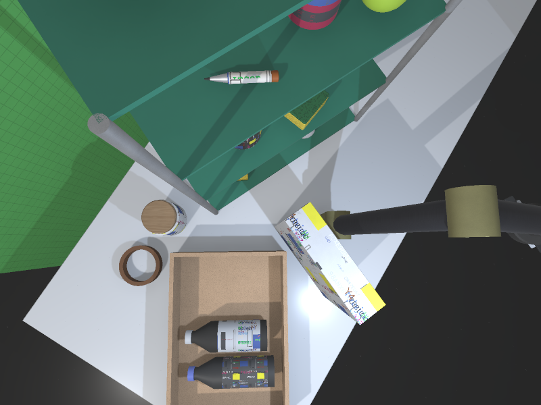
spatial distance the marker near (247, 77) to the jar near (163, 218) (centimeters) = 39.7
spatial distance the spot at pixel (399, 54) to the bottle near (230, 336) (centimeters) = 84.4
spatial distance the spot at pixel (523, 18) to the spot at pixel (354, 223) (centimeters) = 85.3
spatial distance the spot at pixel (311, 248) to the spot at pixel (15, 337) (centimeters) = 148.9
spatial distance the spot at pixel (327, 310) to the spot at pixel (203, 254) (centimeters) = 33.4
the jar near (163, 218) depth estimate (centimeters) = 69.4
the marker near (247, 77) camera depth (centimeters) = 40.8
